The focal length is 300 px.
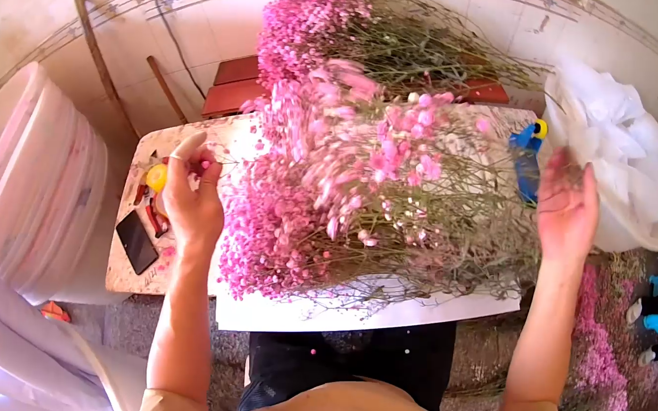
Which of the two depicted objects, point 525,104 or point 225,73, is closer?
point 225,73

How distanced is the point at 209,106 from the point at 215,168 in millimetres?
566

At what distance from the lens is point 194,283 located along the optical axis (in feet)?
1.050

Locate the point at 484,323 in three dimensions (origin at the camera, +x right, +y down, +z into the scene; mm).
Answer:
(627, 466, 1035)

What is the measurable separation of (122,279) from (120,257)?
55 millimetres

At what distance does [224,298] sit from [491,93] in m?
0.914

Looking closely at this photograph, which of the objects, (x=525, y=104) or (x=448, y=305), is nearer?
(x=448, y=305)

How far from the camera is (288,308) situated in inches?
20.56

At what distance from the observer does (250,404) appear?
1.373ft

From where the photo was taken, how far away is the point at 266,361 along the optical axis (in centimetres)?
52.3

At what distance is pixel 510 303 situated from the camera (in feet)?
1.640

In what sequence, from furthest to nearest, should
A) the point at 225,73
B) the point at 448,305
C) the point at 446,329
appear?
the point at 225,73 → the point at 446,329 → the point at 448,305

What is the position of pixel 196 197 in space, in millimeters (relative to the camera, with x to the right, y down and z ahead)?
(-146, -10, 312)

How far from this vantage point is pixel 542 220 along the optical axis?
0.307 meters

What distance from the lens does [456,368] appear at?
0.992 metres

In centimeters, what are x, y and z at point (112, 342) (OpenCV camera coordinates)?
(-107.2, 65.7, 109.6)

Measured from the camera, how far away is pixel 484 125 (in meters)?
0.725

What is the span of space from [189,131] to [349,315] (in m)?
0.644

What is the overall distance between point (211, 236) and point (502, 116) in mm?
814

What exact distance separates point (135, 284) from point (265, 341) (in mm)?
336

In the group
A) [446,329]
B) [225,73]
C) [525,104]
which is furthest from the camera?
[525,104]

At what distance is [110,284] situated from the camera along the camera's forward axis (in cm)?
58.6
